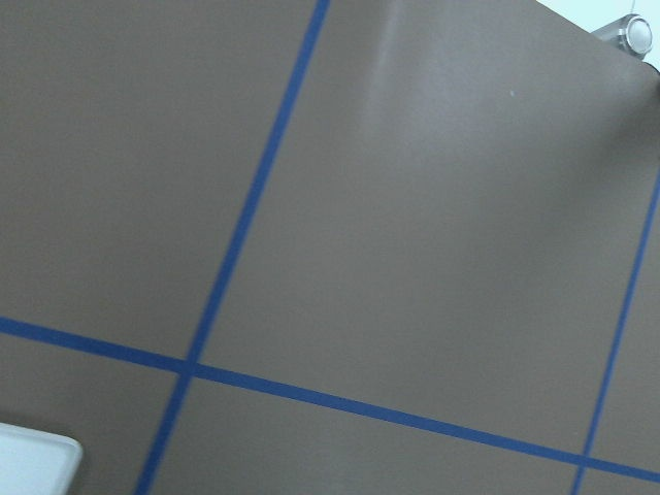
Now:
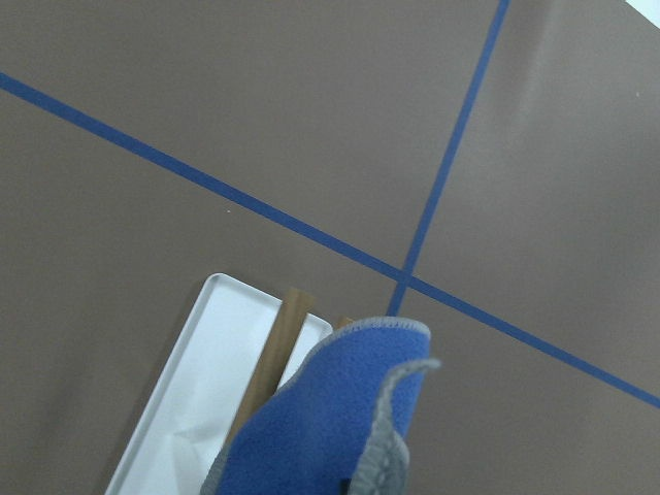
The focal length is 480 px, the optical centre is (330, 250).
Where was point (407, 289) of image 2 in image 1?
[192, 379]
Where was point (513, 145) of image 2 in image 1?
[332, 182]
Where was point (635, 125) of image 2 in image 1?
[505, 132]
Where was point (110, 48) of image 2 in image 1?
out of view
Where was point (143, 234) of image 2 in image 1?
out of view
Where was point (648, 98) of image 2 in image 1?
[523, 95]
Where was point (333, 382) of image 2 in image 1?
out of view
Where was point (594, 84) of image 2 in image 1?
[446, 87]
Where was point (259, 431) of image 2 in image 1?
out of view
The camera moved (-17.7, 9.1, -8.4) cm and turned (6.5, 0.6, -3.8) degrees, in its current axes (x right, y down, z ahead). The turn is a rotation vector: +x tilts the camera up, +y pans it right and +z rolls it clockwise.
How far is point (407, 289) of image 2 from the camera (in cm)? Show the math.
Same point in image 1: (192, 379)
Lens distortion: small
With the camera's turn undone = (192, 379) rotated by (-6.5, -0.6, 3.8) degrees = (171, 430)
Parallax in x = 171 - 407 = -236 px
Pixels from centre = 171 - 330 = -159 px
Depth = (focal length · move right - pixels from centre · move ahead) / parallax = (480 · (-17.7) - (-159) · (-8.4)) / (-236) = (-8496 - 1335.6) / (-236) = -9831.6 / (-236) = 41.7 cm
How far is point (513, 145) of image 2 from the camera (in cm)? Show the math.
Same point in image 1: (332, 182)
Lens distortion: small
With the camera's turn undone = (332, 182) rotated by (-6.5, -0.6, 3.8) degrees = (330, 237)
Parallax in x = 330 - 513 = -183 px
Pixels from centre = 330 - 330 = 0 px
Depth = (focal length · move right - pixels from centre · move ahead) / parallax = (480 · (-17.7) - 0 · (-8.4)) / (-183) = (-8496 - 0) / (-183) = -8496 / (-183) = 46.4 cm
